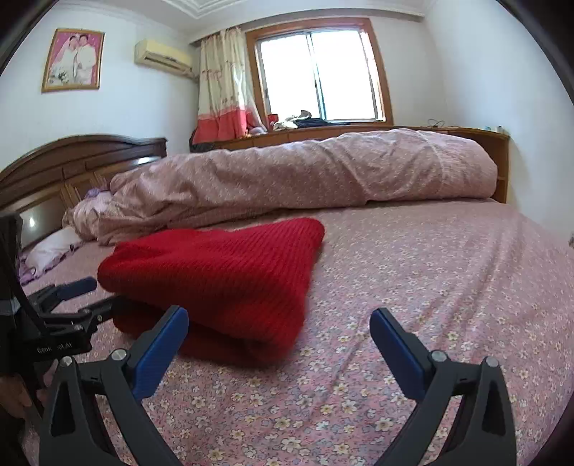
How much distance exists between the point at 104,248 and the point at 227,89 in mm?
2333

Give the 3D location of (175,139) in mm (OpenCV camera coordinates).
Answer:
(-1121, -1169, 2029)

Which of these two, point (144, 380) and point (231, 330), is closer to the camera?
point (144, 380)

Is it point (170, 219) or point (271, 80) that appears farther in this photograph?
point (271, 80)

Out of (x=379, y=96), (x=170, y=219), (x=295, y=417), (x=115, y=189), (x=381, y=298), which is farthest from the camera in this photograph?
(x=379, y=96)

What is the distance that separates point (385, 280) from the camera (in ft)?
0.798

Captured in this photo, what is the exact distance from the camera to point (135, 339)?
0.677ft

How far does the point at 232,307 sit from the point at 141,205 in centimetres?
54.7

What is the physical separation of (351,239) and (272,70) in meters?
2.902

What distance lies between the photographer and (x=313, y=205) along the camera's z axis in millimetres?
494

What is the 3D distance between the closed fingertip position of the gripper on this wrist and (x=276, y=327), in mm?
25

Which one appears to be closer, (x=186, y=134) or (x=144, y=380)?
(x=144, y=380)

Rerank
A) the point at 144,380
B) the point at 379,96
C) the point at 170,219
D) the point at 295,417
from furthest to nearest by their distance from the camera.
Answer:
the point at 379,96 → the point at 170,219 → the point at 295,417 → the point at 144,380

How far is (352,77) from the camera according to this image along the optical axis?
197.3 cm

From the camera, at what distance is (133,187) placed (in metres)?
0.575

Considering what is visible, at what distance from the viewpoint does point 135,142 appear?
1454mm

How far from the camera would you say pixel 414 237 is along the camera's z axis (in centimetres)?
31.4

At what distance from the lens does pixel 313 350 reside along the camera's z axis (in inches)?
6.78

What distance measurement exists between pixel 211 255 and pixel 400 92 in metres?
2.808

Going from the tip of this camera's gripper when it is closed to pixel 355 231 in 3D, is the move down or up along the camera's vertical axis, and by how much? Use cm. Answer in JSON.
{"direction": "up", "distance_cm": 6.1}

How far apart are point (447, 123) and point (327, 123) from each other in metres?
1.480

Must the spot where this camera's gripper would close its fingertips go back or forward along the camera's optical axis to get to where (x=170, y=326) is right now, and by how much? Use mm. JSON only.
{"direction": "back", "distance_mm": 38}

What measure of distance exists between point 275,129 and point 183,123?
1095 millimetres

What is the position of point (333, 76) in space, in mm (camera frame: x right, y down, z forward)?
(686, -2067, 2030)

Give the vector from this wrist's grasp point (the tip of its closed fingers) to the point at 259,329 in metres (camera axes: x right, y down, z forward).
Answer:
(-0.013, 0.021, 0.013)

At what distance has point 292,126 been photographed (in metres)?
2.064

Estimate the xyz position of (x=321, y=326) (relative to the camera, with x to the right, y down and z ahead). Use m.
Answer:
(0.042, 0.078, 0.198)
